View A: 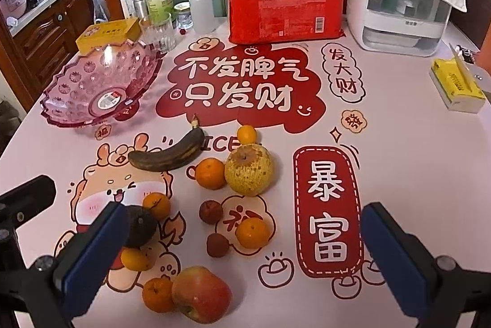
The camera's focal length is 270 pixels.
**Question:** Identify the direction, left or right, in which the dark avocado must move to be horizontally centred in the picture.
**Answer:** Right.

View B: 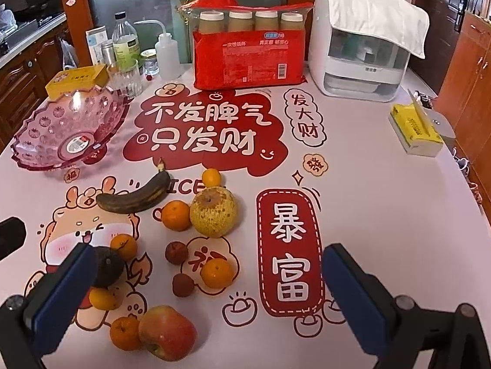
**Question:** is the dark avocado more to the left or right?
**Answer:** Left.

